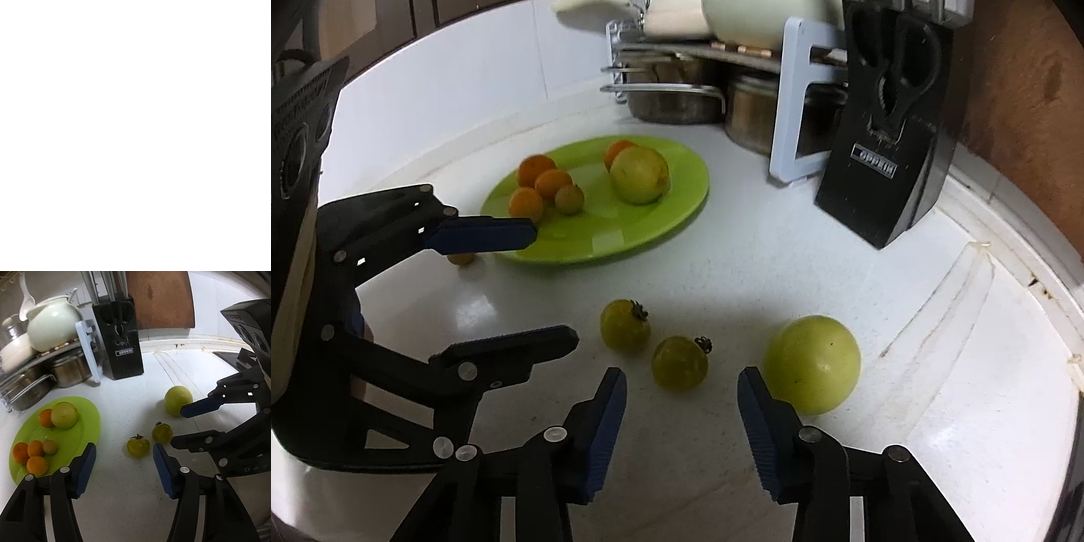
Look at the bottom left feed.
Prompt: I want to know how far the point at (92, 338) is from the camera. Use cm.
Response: 28.6 centimetres

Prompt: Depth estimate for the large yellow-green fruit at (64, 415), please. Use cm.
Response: 18.9 centimetres

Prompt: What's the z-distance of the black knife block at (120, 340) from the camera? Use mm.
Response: 270 millimetres

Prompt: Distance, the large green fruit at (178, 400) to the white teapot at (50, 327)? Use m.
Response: 0.295 metres

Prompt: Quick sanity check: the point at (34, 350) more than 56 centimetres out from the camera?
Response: Nope

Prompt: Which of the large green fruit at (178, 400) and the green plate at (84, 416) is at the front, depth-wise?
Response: The large green fruit

